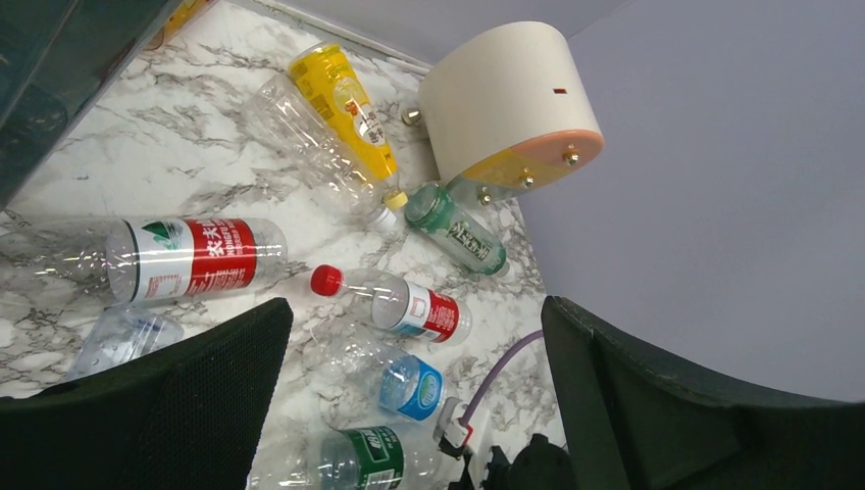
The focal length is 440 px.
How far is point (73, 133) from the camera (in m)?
0.354
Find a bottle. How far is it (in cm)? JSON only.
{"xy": [395, 305], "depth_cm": 50.5}
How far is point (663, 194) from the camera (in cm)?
80.5
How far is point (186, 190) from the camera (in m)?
0.411
